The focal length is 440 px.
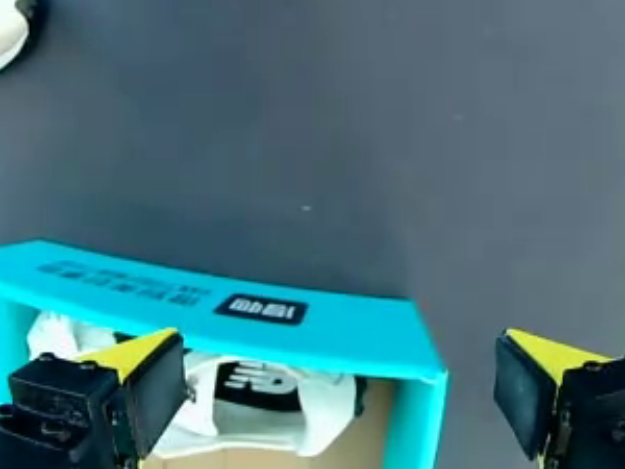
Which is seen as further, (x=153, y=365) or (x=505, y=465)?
(x=505, y=465)

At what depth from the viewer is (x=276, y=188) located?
0.35 meters

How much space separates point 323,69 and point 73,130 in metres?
0.24

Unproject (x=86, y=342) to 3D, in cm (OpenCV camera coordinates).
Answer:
(-17.7, 9.0, 30.8)

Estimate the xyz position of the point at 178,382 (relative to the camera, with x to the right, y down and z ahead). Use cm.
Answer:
(-3.7, 4.1, 11.3)

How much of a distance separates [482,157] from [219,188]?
0.22 meters

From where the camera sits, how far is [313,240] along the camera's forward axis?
1.167 ft

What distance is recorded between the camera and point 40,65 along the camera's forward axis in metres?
0.37

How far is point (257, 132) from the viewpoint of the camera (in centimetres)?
35.1

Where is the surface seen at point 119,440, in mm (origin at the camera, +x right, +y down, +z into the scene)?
(-40, 44, 78)

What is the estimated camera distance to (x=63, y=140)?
37.2 cm

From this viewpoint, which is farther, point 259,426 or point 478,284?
point 478,284

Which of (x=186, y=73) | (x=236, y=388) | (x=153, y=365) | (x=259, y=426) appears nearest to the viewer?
(x=153, y=365)

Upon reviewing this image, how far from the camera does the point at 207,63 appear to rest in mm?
350

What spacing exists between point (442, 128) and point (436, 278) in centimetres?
12.2

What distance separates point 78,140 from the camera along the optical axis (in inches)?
14.59

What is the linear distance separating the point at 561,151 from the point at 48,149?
0.48m

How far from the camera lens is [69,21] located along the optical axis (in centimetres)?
36.0

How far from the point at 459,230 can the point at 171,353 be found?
0.28 metres

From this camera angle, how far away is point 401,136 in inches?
13.37

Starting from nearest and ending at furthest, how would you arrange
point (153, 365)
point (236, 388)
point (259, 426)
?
point (153, 365) < point (259, 426) < point (236, 388)

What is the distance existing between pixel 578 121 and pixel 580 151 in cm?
2.6

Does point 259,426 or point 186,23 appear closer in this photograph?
point 259,426
